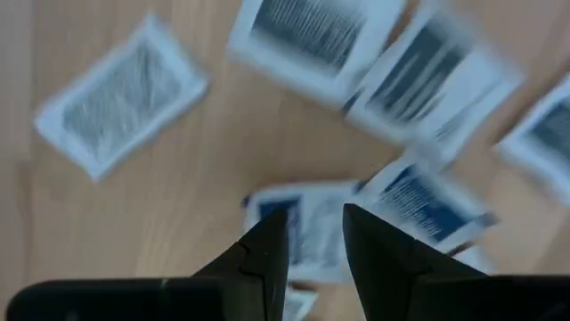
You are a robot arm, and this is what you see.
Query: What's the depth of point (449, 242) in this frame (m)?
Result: ~0.134 meters
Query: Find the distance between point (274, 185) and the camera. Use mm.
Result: ~123 millimeters
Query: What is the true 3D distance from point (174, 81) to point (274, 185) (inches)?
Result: ~2.2 inches
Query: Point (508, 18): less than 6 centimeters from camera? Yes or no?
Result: No
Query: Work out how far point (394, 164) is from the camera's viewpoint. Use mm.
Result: ~122 millimeters
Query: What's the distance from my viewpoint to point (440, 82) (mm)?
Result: ~112 millimeters
